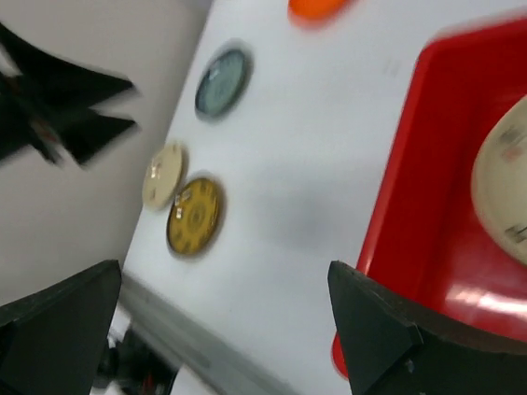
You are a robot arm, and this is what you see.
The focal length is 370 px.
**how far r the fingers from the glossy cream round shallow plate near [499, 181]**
24.2cm

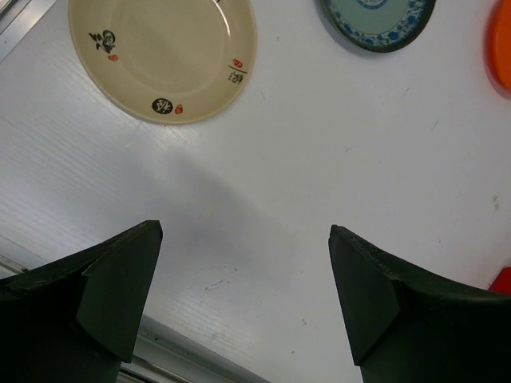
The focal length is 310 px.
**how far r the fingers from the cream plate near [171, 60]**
19.6cm

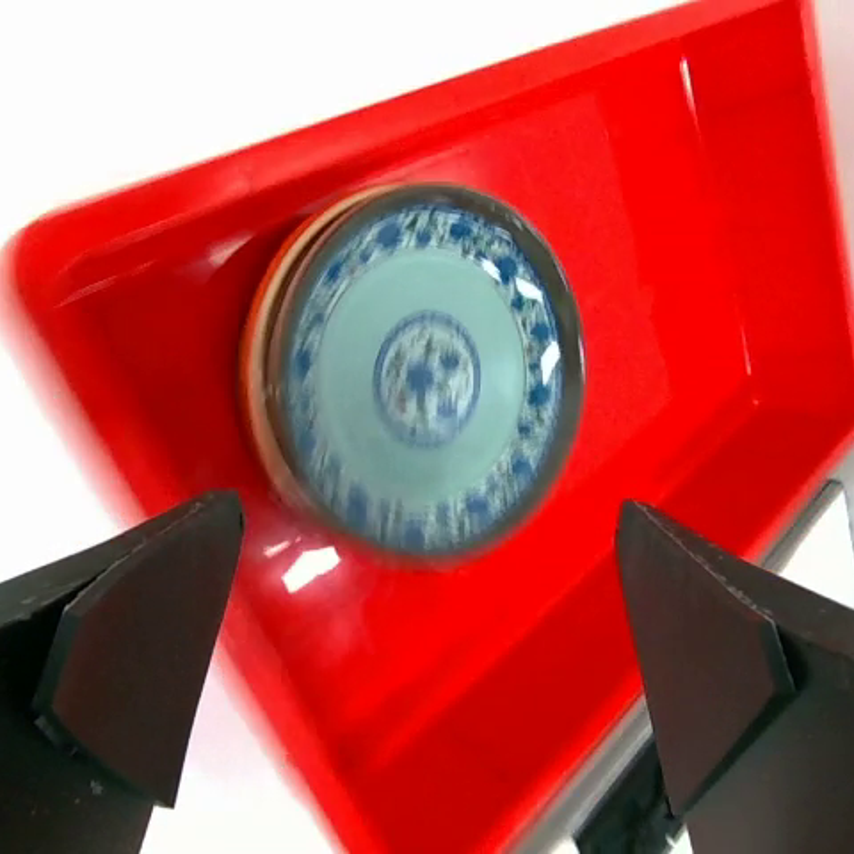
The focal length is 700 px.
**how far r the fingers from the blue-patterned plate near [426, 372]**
15.5cm

